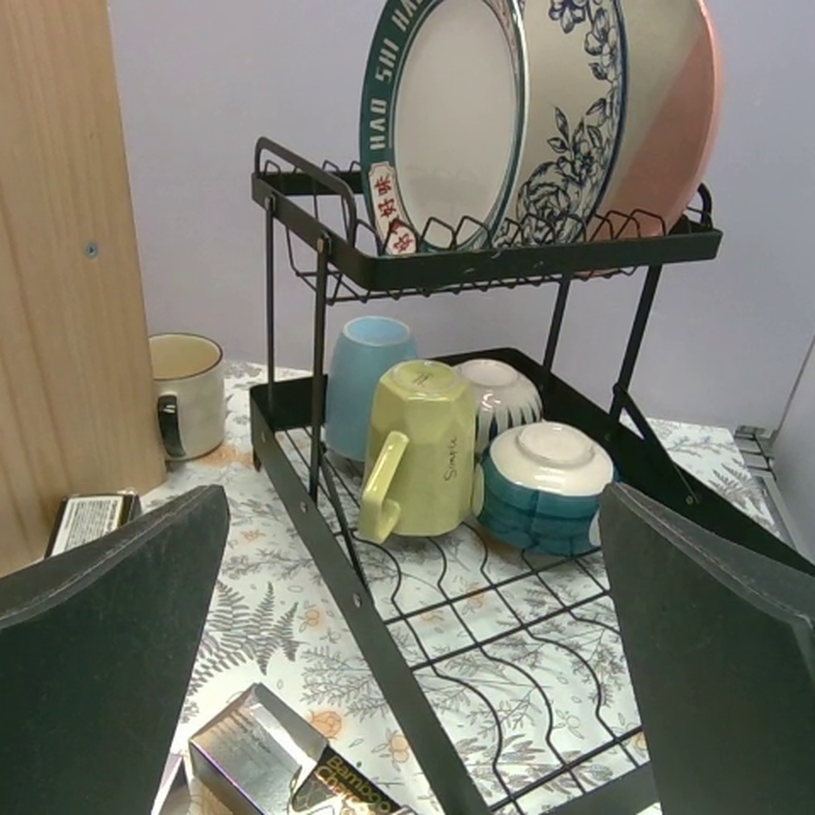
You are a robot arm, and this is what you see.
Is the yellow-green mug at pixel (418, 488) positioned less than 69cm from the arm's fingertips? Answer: Yep
